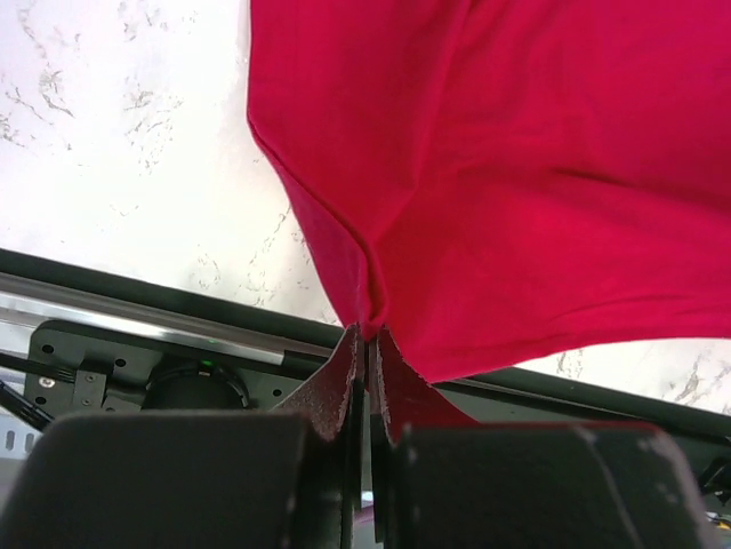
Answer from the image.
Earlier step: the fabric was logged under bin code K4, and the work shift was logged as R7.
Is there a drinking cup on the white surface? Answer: No, there is no drinking cup in view.
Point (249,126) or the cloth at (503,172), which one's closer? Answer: point (249,126)
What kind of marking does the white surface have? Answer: It has grey, marble-like veins and specks.
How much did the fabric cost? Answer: The photo can't show that.
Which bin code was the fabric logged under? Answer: Bin code K4.
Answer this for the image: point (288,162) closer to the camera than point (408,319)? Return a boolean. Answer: true
